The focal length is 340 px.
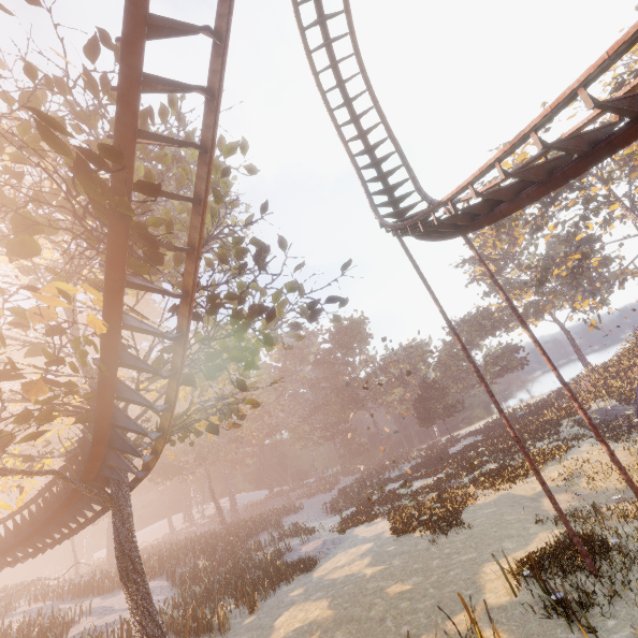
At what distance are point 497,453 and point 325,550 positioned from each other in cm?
1606

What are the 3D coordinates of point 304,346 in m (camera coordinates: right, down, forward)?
(-3.42, 6.37, 78.86)

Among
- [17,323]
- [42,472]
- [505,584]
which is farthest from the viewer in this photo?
[505,584]

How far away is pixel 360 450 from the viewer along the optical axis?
63.8 meters

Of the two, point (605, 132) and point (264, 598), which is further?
point (264, 598)

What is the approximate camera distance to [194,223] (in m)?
6.64

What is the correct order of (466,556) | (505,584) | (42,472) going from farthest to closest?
(466,556) → (505,584) → (42,472)

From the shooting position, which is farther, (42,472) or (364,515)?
(364,515)

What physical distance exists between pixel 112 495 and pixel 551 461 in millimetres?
23300

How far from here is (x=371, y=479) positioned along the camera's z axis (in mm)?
41865

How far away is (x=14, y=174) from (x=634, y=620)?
52.3 ft

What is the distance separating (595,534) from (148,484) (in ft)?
242

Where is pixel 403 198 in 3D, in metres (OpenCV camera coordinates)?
(3.88, -5.57, 16.07)

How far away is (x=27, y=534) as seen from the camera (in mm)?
13302

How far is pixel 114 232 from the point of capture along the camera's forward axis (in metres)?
6.20

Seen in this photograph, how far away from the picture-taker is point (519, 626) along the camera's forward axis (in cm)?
858

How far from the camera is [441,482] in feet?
86.5

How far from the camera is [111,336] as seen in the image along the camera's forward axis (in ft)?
22.3

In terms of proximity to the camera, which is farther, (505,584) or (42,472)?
(505,584)

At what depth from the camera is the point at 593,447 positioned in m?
20.3

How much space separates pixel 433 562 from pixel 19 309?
1633 centimetres

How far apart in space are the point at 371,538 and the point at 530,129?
21860mm

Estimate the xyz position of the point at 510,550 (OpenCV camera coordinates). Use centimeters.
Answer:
(701, 850, 1265)
